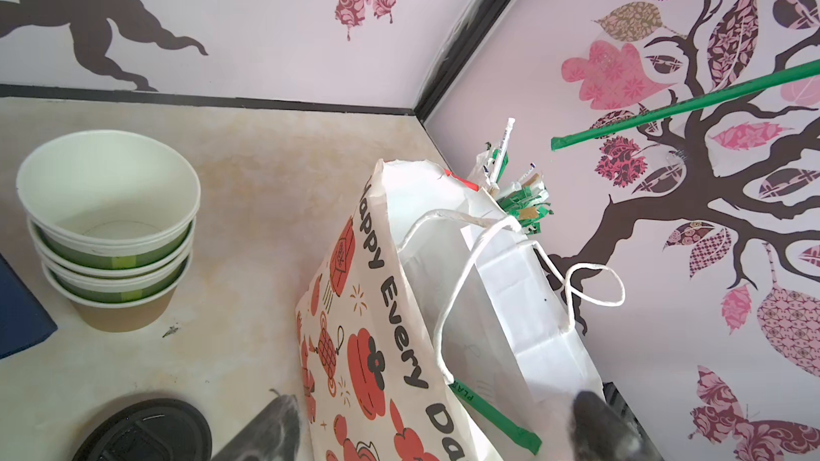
Gripper needs to line up with the bag @ x=408, y=454. Right or left? left
Along the horizontal axis of the image, is the round black plastic sip lid left or right of the bag @ x=408, y=454? left
Moving forward 10 cm, would the gripper's fingertips stop short of the bag @ x=408, y=454? (Y/N) N
